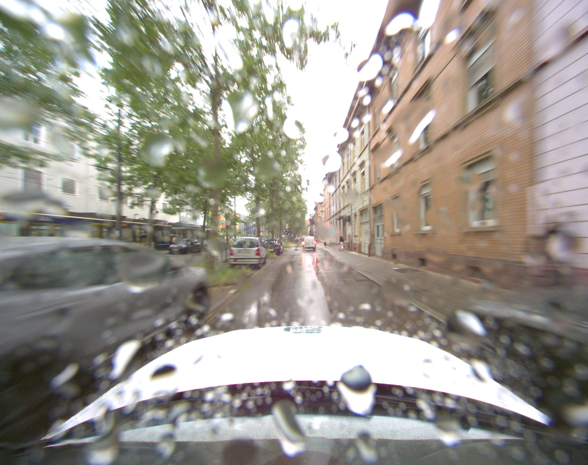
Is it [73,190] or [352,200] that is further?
[73,190]

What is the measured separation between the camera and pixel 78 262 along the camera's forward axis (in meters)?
2.28

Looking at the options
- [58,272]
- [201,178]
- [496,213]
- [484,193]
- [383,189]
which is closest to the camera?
[58,272]

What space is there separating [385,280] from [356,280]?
3.24 ft

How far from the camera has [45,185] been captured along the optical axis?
70.6 feet

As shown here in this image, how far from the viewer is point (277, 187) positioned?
60.0ft

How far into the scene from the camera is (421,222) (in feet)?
32.5

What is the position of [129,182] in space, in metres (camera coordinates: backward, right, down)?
(-17.32, -11.70, -3.50)

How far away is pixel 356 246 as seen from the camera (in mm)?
20949

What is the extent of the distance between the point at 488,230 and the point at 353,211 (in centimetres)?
1643

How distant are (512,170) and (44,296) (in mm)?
8054

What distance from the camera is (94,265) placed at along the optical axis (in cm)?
236

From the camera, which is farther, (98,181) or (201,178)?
(98,181)

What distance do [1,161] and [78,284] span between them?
59.7 inches

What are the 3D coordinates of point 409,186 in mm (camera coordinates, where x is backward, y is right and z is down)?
(-10611, 5263, -2024)

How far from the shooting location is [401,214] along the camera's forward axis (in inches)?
457

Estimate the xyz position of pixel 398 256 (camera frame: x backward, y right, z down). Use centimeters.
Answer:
(-1168, 526, 120)

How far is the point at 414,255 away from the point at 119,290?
1025cm

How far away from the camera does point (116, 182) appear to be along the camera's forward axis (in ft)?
54.3

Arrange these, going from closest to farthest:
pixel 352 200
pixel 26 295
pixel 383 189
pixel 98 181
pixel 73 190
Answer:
1. pixel 26 295
2. pixel 383 189
3. pixel 352 200
4. pixel 73 190
5. pixel 98 181

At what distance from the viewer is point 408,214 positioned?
10796 millimetres

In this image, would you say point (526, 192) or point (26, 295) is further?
point (526, 192)

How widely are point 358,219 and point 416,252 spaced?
34.9 ft
